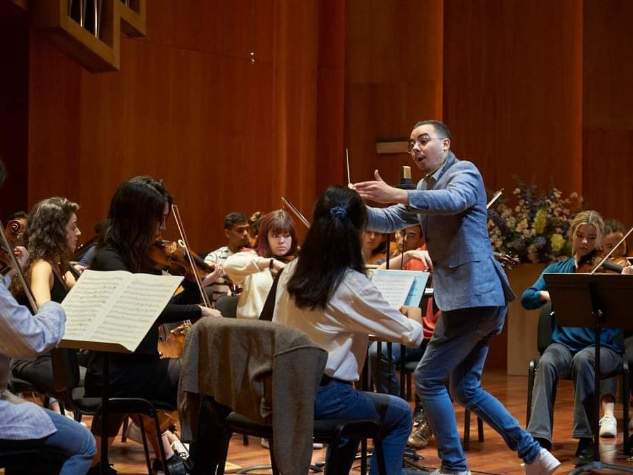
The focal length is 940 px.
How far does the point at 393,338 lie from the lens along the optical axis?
3.04 meters

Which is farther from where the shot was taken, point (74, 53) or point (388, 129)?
point (388, 129)

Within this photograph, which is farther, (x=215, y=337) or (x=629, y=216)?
(x=629, y=216)

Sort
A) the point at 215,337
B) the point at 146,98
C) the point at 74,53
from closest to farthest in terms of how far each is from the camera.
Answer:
the point at 215,337, the point at 74,53, the point at 146,98

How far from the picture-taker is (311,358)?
2.79 meters

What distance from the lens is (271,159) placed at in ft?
30.9

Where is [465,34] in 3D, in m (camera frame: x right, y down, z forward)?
(1.39, -1.90, 8.75)

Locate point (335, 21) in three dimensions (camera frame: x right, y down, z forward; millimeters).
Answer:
(219, -2485, 10764)

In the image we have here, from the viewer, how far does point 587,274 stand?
13.5 ft

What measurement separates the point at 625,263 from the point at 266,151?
16.0ft

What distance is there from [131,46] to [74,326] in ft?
18.8

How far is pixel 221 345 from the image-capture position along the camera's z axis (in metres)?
2.96

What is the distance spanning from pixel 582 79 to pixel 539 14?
828 millimetres

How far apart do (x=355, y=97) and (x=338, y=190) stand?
6205mm

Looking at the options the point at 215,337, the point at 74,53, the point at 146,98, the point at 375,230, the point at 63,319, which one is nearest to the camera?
the point at 63,319

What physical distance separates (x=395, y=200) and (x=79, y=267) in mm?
2109

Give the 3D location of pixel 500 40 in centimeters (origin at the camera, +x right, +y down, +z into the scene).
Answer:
(168, -180, 855)

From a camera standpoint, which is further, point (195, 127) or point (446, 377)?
point (195, 127)

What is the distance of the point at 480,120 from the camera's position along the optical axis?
337 inches

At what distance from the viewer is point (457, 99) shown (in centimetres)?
875

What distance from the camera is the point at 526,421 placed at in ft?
18.1

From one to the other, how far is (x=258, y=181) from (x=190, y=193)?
0.82m

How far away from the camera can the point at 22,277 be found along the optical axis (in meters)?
2.61
